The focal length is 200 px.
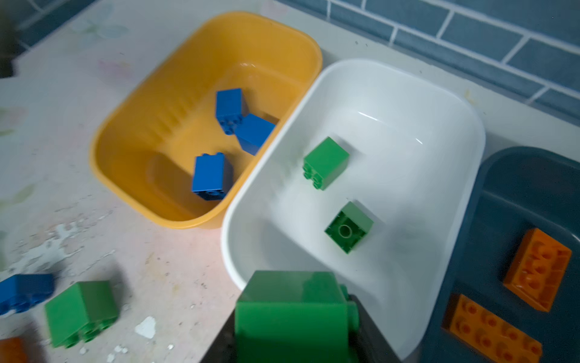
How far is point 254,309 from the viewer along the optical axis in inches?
2.72

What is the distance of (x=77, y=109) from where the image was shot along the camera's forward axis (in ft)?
0.998

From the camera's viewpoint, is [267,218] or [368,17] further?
[368,17]

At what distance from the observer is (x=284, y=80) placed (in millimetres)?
295

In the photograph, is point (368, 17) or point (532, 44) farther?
point (368, 17)

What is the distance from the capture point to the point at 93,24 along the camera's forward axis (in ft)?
1.219

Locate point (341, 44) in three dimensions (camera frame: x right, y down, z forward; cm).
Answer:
(7.3, -21.2, 32.2)

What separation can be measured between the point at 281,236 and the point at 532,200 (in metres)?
0.259

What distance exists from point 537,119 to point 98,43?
0.672 metres

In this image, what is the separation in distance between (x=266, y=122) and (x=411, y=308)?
0.698 ft

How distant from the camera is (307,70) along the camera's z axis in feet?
0.882

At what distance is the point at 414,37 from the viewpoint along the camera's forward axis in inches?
12.60

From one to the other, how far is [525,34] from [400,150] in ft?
0.664

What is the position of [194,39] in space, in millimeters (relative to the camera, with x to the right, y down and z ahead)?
(-120, -167, 244)

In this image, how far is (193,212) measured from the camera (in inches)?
9.27

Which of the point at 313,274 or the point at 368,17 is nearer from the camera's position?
the point at 313,274

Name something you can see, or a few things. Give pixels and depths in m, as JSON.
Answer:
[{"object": "white container", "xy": [423, 188], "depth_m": 0.233}, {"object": "teal container", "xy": [517, 188], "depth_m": 0.204}, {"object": "green lego", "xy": [294, 314], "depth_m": 0.068}]

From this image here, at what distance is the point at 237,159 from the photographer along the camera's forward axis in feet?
0.847
